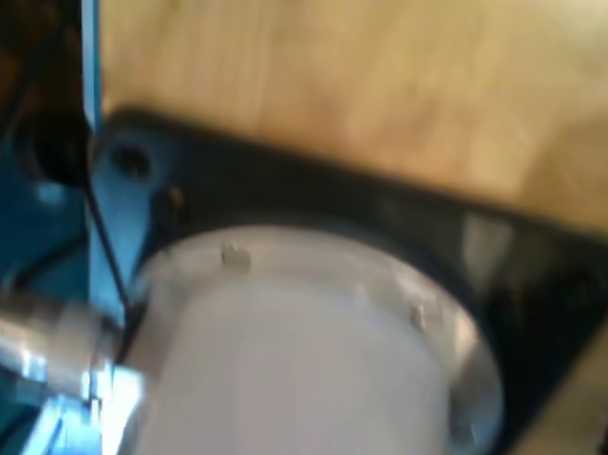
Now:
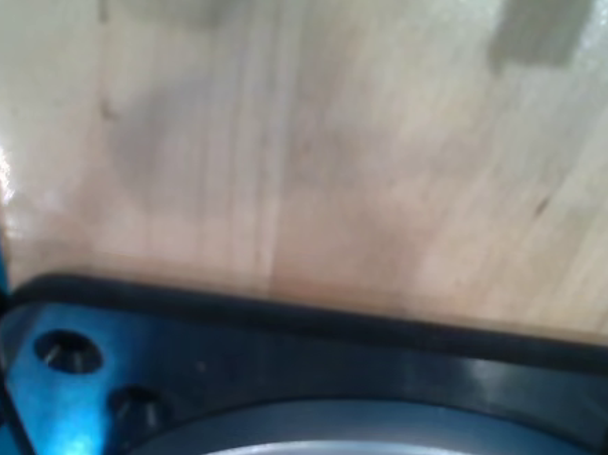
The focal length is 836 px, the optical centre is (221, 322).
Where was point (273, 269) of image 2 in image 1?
[259, 118]
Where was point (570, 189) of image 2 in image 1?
[428, 81]
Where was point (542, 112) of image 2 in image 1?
[411, 31]
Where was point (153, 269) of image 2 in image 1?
[189, 112]
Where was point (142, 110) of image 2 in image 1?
[193, 6]
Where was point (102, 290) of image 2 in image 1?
[156, 122]
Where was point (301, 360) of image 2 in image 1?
[269, 179]
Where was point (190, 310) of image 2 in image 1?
[207, 140]
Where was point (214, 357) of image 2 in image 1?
[218, 173]
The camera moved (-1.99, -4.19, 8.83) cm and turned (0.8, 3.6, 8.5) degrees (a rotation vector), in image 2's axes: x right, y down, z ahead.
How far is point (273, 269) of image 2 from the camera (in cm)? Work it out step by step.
Match in image 1: (259, 118)
Lens distortion: small
Without the rotation = (259, 118) rotated by (-0.8, -3.6, -8.5) degrees = (177, 131)
Shift in y = 131 - 269 = -138 px
Pixels from centre = 131 - 322 = -191 px
Depth = (focal length * move down - pixels from centre * move ahead) / shift = (836 * (-4.19) - (-191) * 8.83) / (-138) = (-3502.84 - (-1686.53)) / (-138) = -1816.31 / (-138) = 13.2 cm
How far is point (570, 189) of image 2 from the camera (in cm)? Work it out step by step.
Match in image 1: (428, 81)
Lens distortion: small
Without the rotation = (428, 81) rotated by (-0.8, -3.6, -8.5) degrees = (336, 73)
Shift in x = 336 - 570 = -234 px
Pixels from centre = 336 - 221 = 115 px
Depth = (focal length * move right - pixels from centre * move ahead) / shift = (836 * (-1.99) - 115 * 8.83) / (-234) = (-1663.64 - 1015.45) / (-234) = -2679.09 / (-234) = 11.4 cm
